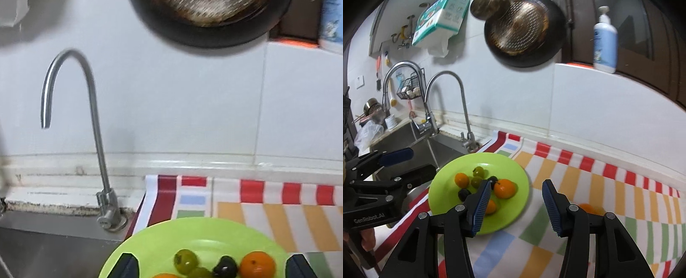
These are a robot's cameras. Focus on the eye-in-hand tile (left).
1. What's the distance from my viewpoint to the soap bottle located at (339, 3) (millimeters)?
298 mm from the camera.
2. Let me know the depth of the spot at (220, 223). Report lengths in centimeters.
Around 31.7 cm.
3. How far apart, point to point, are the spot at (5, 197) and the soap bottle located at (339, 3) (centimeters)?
About 69.1 cm.
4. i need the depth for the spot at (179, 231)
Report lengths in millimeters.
Depth: 311 mm.
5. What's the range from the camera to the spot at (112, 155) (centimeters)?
Approximately 44.4 cm.
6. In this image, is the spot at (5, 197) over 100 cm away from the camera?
No
